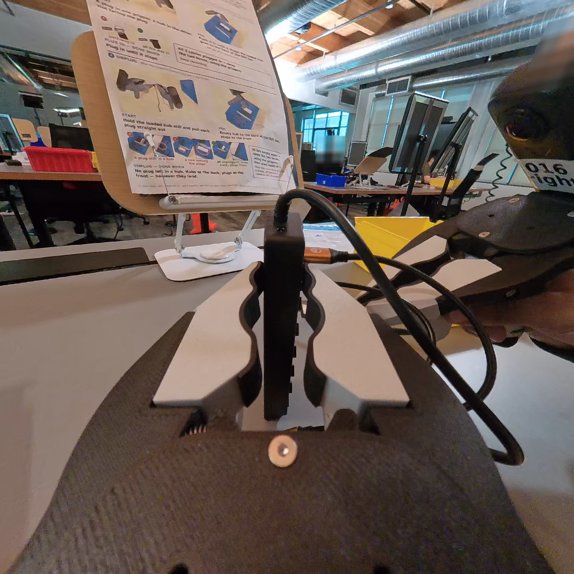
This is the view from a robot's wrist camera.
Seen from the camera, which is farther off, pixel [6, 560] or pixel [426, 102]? Between pixel [6, 560] and pixel [426, 102], the object deeper in the scene is pixel [426, 102].
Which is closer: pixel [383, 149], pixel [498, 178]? Of the two, pixel [383, 149] and pixel [498, 178], the one nearest the camera is pixel [383, 149].
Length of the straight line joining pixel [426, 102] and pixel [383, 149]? The actual distance between pixel [426, 102] and pixel [383, 149] is close to 61.6 inches.
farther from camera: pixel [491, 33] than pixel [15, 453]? Yes
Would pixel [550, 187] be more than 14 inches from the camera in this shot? No
